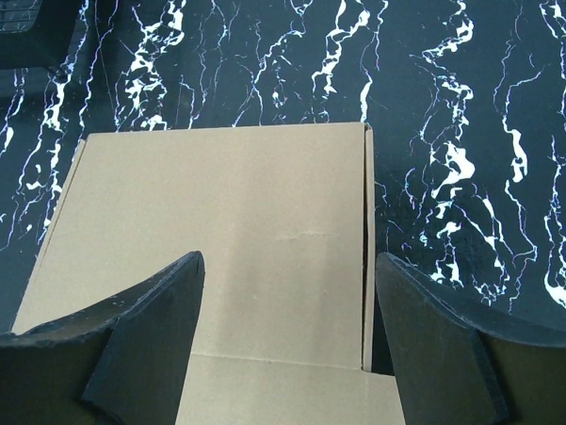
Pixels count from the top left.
the surface at (269,271) distance to camera	27 centimetres.
camera-to-surface at (287,377) distance	25 centimetres.
deeper of the surface at (270,195) and the surface at (117,107)	The surface at (117,107).
